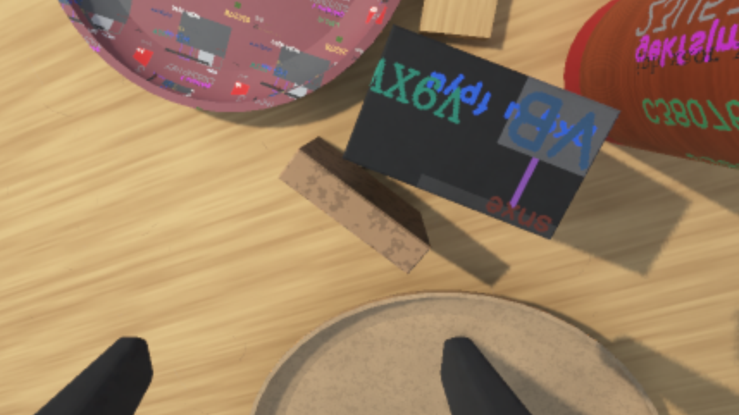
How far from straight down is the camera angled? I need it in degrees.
16
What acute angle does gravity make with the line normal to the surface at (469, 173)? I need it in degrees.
0
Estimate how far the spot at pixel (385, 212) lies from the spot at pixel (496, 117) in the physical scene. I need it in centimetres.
5.8
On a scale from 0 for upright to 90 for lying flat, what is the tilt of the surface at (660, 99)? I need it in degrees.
0
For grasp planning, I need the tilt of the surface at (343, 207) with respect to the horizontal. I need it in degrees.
0
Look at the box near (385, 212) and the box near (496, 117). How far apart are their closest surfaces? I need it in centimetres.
1.3
